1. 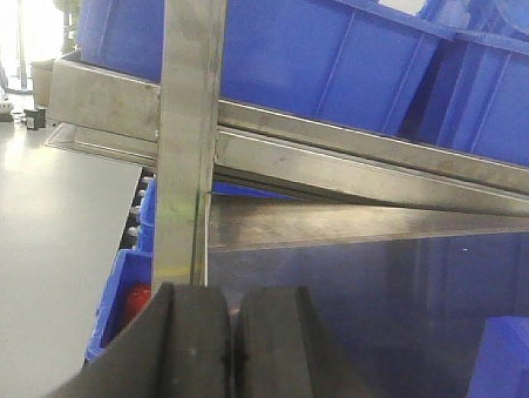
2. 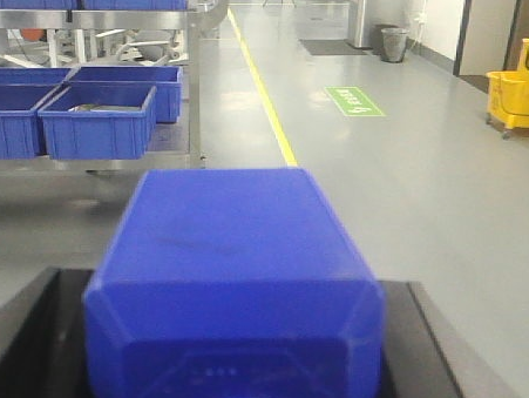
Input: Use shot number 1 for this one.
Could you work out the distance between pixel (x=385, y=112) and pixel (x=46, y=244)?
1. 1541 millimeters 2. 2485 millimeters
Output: 1
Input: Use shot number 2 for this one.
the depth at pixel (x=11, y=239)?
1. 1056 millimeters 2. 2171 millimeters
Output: 2
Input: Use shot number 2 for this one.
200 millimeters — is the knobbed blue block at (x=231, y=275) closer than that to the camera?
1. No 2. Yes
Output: 2
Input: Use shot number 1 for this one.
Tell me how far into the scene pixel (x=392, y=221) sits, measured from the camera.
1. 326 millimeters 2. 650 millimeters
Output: 2
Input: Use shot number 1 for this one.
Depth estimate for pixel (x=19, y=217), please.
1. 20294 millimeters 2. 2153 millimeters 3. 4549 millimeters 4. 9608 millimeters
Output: 2
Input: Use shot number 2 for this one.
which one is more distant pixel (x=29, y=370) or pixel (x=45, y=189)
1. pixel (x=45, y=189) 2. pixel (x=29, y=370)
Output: 1
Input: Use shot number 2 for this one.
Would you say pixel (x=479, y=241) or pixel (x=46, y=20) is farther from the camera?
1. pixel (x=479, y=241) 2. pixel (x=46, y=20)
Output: 1
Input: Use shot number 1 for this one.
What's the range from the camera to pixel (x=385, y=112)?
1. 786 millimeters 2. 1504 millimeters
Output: 1
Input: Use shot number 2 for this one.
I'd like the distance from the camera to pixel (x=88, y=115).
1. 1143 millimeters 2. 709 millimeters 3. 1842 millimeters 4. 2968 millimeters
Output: 3
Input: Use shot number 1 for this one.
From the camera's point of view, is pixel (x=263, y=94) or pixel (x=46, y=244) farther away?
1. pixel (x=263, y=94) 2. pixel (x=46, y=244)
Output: 2
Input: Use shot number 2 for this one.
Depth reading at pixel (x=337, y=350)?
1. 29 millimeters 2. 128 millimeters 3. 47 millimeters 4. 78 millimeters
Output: 4
